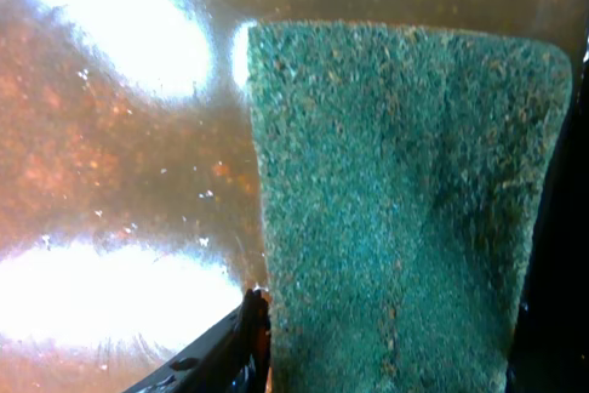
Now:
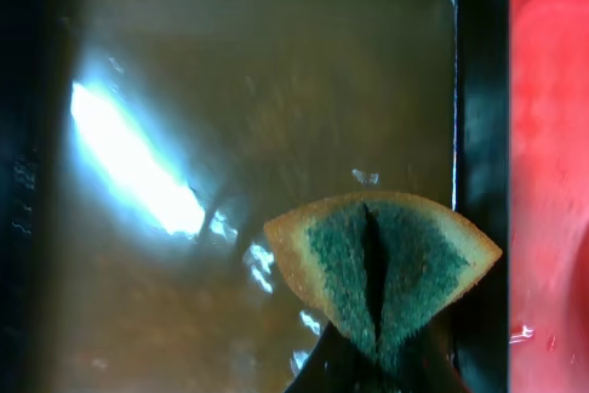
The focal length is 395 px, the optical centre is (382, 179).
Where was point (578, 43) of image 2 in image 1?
out of view
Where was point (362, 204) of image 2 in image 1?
moved
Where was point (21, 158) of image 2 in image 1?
out of view
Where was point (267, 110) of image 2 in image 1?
out of view
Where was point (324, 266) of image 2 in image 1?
moved
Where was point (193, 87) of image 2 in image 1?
out of view
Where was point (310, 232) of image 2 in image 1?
moved
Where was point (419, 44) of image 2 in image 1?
out of view
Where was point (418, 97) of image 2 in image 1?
out of view
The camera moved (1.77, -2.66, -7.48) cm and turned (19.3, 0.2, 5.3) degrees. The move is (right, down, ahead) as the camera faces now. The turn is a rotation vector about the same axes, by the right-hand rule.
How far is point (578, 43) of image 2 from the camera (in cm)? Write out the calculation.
Same point in image 1: out of view, so can't triangulate
Depth by eye ≈ 18.9 cm
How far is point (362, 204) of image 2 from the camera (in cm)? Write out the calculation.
Same point in image 1: it moved, so can't triangulate
Depth by eye ≈ 8.5 cm
